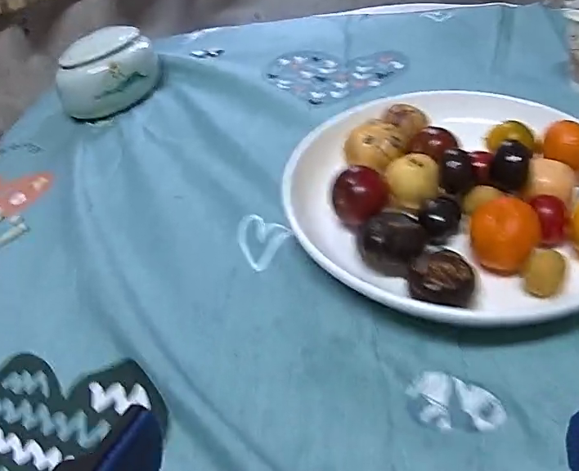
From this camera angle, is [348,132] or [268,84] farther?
[268,84]

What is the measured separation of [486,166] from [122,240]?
27.5 centimetres

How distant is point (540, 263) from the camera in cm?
25.7

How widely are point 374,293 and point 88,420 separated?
0.587 ft

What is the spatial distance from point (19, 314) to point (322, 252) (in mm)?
234

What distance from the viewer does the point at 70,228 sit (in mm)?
404

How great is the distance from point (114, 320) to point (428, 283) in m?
0.200

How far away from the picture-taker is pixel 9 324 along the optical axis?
1.086 feet

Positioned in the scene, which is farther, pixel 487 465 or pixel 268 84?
pixel 268 84

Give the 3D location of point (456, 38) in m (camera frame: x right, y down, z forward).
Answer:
(0.205, -0.255, 0.580)

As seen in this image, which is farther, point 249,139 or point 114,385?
point 249,139

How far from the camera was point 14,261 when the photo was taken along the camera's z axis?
0.387 metres

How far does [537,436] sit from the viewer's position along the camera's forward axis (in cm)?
20.9

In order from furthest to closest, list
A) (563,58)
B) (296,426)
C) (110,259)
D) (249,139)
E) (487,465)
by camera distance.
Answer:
1. (563,58)
2. (249,139)
3. (110,259)
4. (296,426)
5. (487,465)

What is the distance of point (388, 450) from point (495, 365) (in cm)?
7.5

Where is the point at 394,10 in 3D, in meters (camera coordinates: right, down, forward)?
(0.147, -0.340, 0.689)

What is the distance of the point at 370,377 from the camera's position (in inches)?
10.08

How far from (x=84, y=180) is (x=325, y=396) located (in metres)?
0.330

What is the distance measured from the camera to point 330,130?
39.0cm

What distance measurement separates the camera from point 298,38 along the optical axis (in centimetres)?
64.4

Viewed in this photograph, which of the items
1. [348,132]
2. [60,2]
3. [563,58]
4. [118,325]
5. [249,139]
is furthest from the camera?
[60,2]

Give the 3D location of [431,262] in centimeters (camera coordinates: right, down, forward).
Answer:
(7.7, 1.5, 26.5)

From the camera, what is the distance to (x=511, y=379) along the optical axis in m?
0.236
